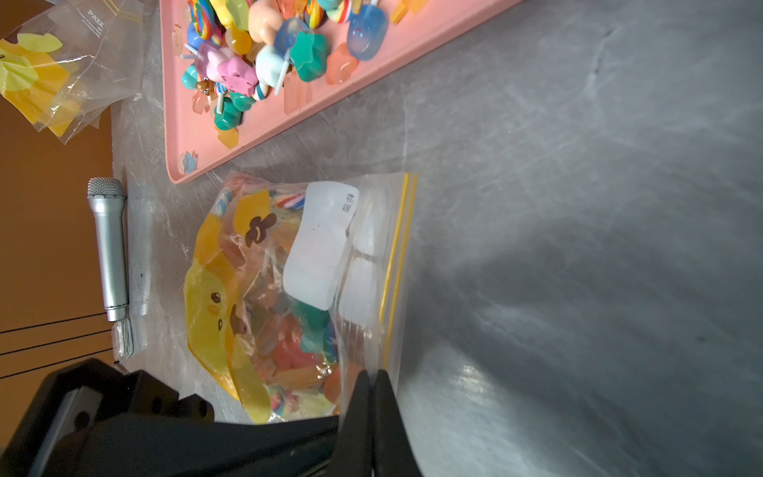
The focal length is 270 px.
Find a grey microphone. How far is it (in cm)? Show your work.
Position in the image: (107, 197)
Opposite edges: (103, 178), (125, 317)
Apparent size = sqrt((125 - 103)^2 + (317 - 178)^2) = 141 px
Real size ≈ 23.1 cm
Distance = focal length * real size / apparent size = 270 * 23.1 / 141 = 44.2 cm
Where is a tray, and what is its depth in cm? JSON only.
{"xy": [430, 27], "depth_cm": 11.7}
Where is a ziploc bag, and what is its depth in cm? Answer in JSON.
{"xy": [72, 62], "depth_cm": 33.6}
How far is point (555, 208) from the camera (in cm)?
9.3
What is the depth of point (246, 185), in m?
0.173
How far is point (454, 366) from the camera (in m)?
0.116
